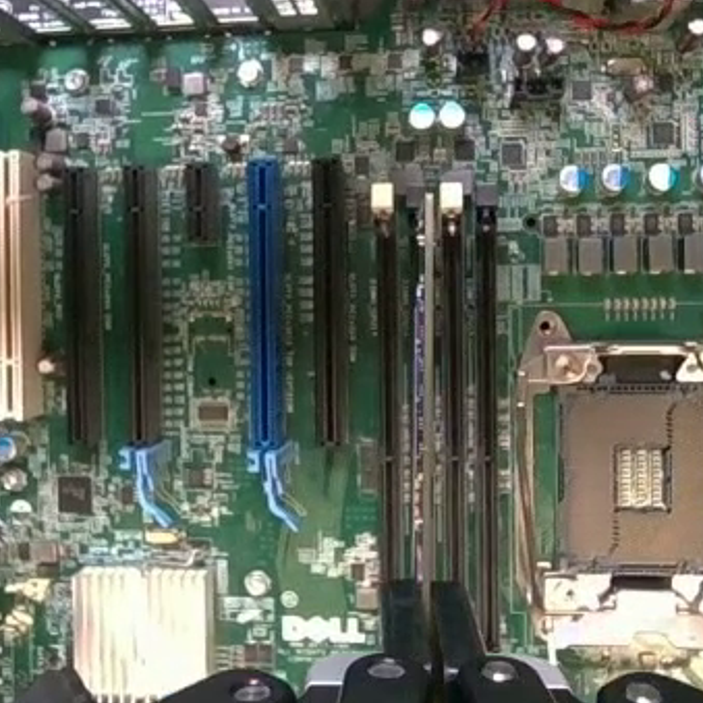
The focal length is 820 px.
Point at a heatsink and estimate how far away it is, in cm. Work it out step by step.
Position in the image: (142, 619)
Edge pixels: (73, 638), (212, 638)
Span in the image = 212 - 73 = 139 px
Actual span ≈ 4.5 cm
Depth = focal length · actual span / span in the image = 820 · 4.5 / 139 = 26.5 cm
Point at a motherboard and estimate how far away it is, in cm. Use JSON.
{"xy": [312, 318], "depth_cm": 26.4}
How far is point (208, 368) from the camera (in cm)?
26.8
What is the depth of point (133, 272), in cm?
26.1
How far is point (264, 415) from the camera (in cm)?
25.8
